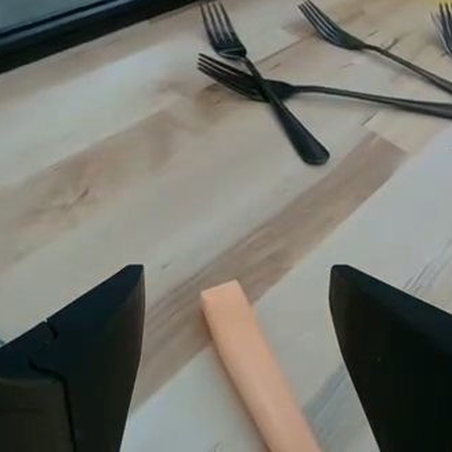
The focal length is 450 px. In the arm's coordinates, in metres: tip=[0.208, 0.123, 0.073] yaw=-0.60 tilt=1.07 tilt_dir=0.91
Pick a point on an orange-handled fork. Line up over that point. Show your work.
Orange-handled fork: at (250, 361)
Going straight down, the gripper lands at: (201, 401)
Offset right in the picture ≈ 0.019 m
Offset up in the picture ≈ 0.013 m
Picture right, in the arm's axes = (cos(yaw), sin(yaw)) = (cos(-0.60), sin(-0.60)) = (0.825, -0.565)
Picture up, in the arm's axes = (-sin(yaw), cos(yaw)) = (0.565, 0.825)
Move = offset right · picture right + offset up · picture up = 0.019 · (0.825, -0.565) + 0.013 · (0.565, 0.825) = (0.023, 0.000) m
Target = tip + move = (0.208, 0.123) + (0.023, 0.000) = (0.231, 0.123) m
Distance to move = √(0.023² + 0.000²) = 0.023 m
Lined up to begin with (within 0.02 m)? 0.023 ≥ 0.02, so no
